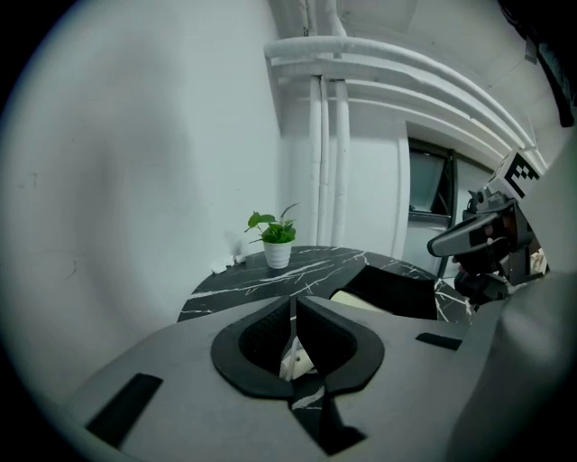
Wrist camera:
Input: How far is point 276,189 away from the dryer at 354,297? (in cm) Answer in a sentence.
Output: The distance of point 276,189 from the dryer at 354,297 is about 94.2 cm.
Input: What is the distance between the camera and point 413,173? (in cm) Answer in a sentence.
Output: The camera sees point 413,173 at a depth of 119.4 cm.
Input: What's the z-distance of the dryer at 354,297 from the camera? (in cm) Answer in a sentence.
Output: The estimated depth of the dryer at 354,297 from the camera is 21.0 cm.
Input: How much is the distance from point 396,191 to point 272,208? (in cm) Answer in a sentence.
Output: The direct distance between point 396,191 and point 272,208 works out to 101.3 cm.
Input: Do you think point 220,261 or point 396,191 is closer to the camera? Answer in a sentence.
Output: Comparing how far point 220,261 and point 396,191 are from the camera, the nearer is point 220,261.
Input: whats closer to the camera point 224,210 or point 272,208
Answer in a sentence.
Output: For point 224,210 versus point 272,208, closer to the camera is point 224,210.
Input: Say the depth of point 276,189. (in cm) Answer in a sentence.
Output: The estimated depth of point 276,189 from the camera is 101.5 cm.
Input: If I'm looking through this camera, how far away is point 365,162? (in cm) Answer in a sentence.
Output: The camera depth at point 365,162 is 94.7 cm.
